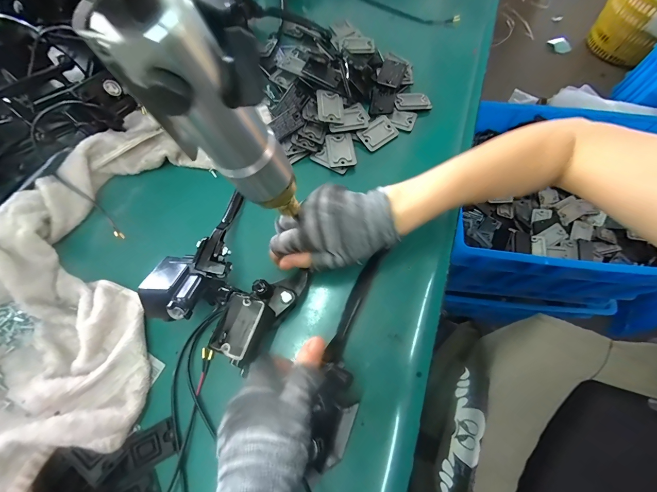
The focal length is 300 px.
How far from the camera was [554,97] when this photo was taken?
1.249 metres

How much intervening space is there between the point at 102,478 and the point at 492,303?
86.3cm

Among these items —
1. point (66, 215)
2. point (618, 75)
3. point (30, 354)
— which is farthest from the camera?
point (618, 75)

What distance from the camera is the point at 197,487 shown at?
26.5 cm

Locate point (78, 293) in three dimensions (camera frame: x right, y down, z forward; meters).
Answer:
(-0.263, 0.050, 0.313)

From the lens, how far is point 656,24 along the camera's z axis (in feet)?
4.278

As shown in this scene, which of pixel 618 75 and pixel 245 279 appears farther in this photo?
pixel 618 75

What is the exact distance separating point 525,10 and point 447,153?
2.182 metres

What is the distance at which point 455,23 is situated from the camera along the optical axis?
508 mm

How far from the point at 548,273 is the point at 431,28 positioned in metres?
0.514

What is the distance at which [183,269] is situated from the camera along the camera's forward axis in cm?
28.0

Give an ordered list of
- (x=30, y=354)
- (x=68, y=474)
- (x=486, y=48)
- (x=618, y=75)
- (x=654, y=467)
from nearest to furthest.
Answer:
(x=654, y=467) < (x=68, y=474) < (x=30, y=354) < (x=486, y=48) < (x=618, y=75)

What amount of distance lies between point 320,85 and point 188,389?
402mm

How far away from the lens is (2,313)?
0.309 m

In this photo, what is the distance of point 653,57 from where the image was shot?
128.0cm

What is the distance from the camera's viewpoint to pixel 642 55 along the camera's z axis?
4.913ft

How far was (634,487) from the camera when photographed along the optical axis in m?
0.164

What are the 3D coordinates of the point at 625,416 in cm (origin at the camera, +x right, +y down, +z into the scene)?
(17.5, 10.0, 17.4)

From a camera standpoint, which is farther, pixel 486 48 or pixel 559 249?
pixel 559 249

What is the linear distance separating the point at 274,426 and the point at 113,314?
219mm

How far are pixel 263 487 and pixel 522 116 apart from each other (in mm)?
818

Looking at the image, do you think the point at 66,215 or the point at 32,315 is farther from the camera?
the point at 66,215

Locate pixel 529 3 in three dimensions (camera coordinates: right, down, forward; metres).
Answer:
(1.225, -1.477, 1.802)
